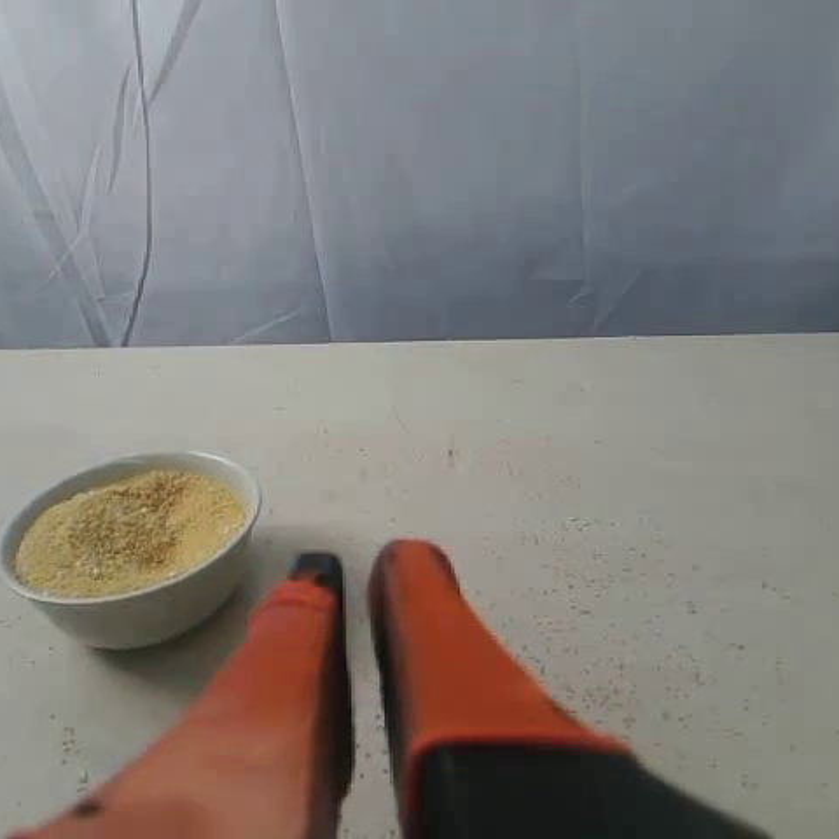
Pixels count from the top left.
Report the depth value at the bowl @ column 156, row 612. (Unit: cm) 37.8 centimeters
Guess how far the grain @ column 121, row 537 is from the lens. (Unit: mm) 429 millimeters
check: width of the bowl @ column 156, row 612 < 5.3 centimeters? No
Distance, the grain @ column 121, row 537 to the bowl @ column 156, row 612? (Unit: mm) 63 millimeters
